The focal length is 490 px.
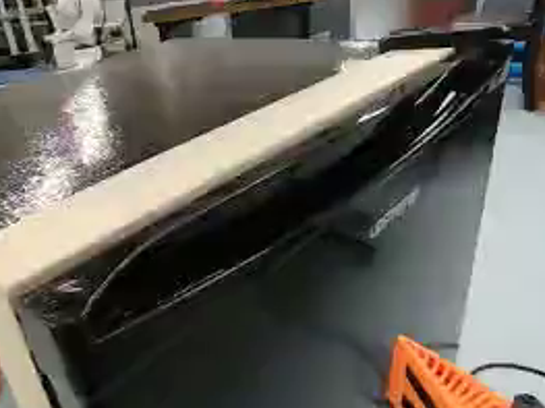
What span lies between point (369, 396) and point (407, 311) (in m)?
0.076

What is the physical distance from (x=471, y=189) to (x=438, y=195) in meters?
0.090

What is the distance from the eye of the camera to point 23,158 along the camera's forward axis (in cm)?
29.3

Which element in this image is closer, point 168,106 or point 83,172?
point 83,172

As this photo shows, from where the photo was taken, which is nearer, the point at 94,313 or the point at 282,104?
the point at 94,313

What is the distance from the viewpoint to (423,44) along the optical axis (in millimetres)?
485

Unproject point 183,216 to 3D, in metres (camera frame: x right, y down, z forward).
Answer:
(-0.039, 0.006, 0.211)

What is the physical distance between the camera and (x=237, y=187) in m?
0.237

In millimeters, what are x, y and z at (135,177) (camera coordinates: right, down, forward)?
(-71, -14, 251)

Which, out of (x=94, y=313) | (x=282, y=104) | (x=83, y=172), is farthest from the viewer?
(x=282, y=104)

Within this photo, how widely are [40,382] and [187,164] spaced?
13.0 centimetres

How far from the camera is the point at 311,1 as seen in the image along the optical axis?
306.1 centimetres

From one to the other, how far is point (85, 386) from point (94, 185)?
0.113 m

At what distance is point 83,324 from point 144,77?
36.0 centimetres

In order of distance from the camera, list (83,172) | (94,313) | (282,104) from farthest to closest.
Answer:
(282,104)
(83,172)
(94,313)

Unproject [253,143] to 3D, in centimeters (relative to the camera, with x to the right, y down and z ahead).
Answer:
(-1.2, -3.3, 28.4)

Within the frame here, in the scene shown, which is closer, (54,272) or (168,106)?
(54,272)

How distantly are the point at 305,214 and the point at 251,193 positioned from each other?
3.6 cm

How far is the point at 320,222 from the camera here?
267 millimetres

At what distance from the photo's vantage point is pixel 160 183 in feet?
0.791

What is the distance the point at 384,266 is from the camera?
1.166 ft

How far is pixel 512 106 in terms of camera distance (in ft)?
9.935

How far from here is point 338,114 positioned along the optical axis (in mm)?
329
